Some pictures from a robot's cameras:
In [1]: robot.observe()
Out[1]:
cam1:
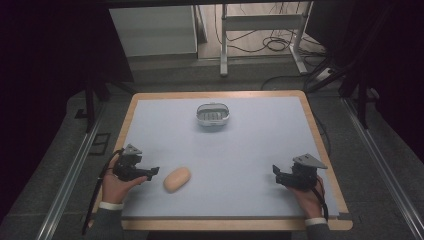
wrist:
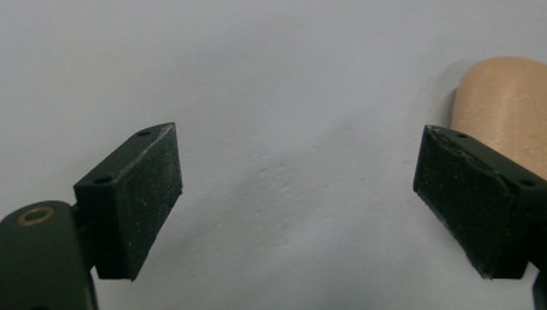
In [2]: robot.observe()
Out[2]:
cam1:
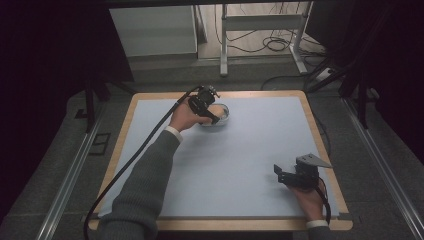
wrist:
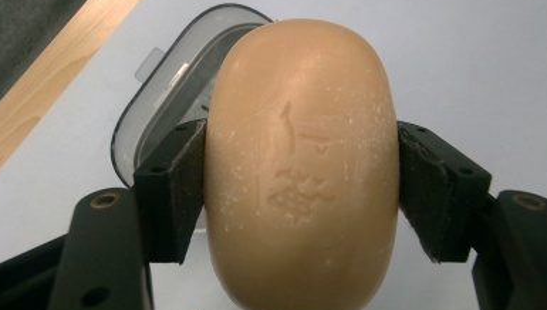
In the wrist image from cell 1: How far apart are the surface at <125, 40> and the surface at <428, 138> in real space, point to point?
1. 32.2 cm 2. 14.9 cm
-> 2
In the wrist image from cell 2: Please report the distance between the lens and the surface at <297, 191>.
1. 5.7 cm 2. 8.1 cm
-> 2
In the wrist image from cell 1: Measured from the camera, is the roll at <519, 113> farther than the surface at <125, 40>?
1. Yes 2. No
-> 2
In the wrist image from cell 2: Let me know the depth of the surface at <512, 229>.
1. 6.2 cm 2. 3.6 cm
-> 1
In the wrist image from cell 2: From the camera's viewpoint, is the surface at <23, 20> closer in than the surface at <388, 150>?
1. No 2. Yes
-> 1
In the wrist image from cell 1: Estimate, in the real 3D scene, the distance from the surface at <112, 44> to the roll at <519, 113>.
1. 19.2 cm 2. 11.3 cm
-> 1
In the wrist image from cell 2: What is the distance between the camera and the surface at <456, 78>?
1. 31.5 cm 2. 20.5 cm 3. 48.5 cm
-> 2
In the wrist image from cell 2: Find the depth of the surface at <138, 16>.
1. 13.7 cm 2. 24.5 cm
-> 2
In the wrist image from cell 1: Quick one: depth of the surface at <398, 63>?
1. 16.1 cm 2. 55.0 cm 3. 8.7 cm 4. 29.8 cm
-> 1
